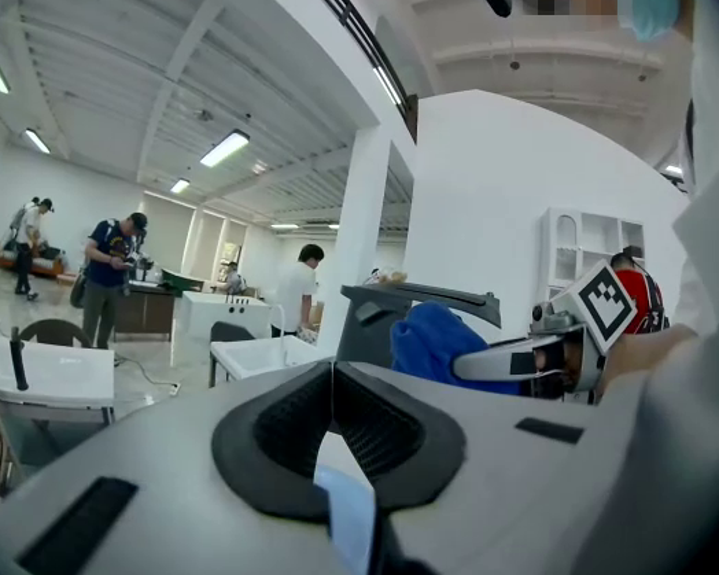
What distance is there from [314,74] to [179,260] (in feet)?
16.759

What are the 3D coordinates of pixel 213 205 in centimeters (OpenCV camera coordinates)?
(-357.5, -198.0, 406.9)

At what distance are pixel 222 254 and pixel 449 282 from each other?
5.006 meters

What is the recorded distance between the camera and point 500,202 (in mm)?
1809

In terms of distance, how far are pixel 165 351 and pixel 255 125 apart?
293.6 cm

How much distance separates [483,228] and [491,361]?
2148 millimetres

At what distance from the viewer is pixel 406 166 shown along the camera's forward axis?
6.604 feet

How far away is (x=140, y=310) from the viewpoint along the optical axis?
5.611 feet

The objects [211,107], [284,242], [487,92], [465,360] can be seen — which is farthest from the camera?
[284,242]

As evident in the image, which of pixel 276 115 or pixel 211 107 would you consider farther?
pixel 276 115

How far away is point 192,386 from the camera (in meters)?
1.545

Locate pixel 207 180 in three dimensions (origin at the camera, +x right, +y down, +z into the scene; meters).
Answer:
(-3.179, -2.226, 3.305)

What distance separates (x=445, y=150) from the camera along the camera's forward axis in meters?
2.081

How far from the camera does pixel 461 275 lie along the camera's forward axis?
6.452 ft

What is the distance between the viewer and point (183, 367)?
1750 millimetres

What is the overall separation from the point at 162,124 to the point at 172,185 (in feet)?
7.560

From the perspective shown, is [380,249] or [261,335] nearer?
[261,335]

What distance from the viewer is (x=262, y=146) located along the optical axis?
217.0cm

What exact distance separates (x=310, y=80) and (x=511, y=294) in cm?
255.1

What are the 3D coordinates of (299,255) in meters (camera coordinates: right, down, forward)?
(-0.602, -0.316, 2.017)

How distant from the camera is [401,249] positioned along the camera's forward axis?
4.599 m

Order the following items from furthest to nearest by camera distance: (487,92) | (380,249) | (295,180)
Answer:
(380,249) → (295,180) → (487,92)

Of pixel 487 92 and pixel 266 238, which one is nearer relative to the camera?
pixel 487 92
